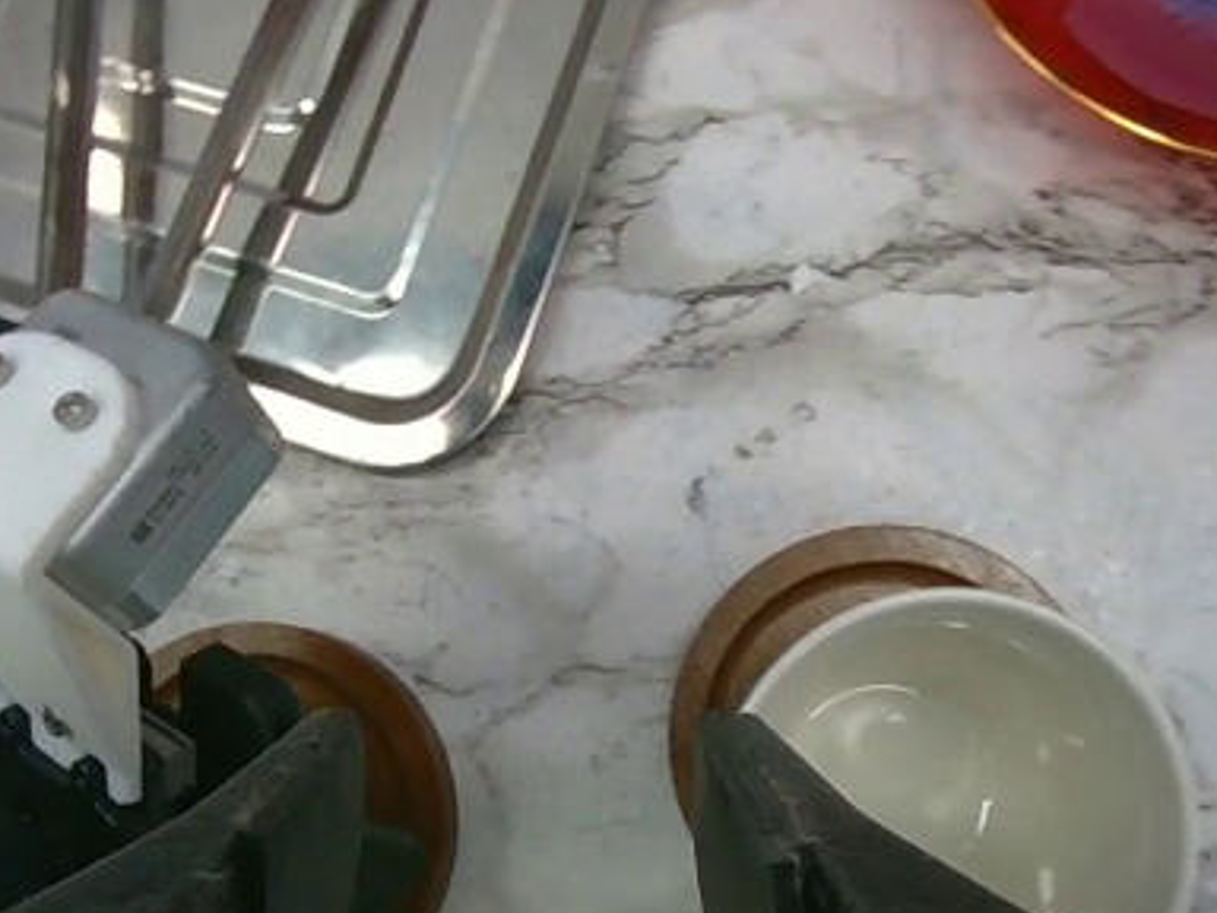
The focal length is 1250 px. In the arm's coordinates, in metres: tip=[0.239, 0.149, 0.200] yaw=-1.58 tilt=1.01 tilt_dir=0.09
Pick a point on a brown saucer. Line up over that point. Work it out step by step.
Brown saucer: pixel (410, 790)
Spot straight below the gripper: (654, 735)
Error right in the image ≈ -0.064 m
Error up in the image ≈ -0.014 m
Image right, in the arm's axes = (cos(yaw), sin(yaw)) = (cos(-1.58), sin(-1.58)) = (-0.009, -1.000)
Image up, in the arm's axes = (-sin(yaw), cos(yaw)) = (1.000, -0.009)
Move = error right × image right + error up × image up = -0.064 × (-0.009, -1.000) + (-0.014) × (1.000, -0.009) = (-0.013, 0.064) m
New position = tip + move = (0.239, 0.149) + (-0.013, 0.064) = (0.226, 0.213) m
Length of the move = √((-0.013)² + 0.064²) = 0.065 m
Lined up already (within 0.02 m)? 0.065 ≥ 0.02, so no
